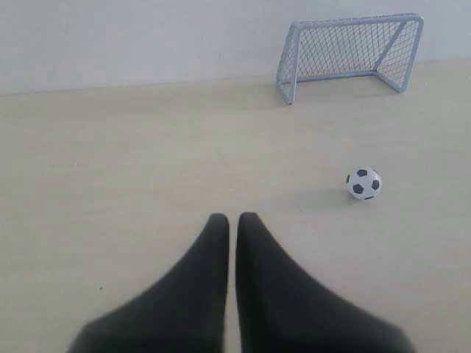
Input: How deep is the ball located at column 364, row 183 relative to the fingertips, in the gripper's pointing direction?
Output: 241 mm
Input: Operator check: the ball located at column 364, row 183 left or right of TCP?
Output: right
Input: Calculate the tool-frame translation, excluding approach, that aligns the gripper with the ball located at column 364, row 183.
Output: 132 mm right; 82 mm down
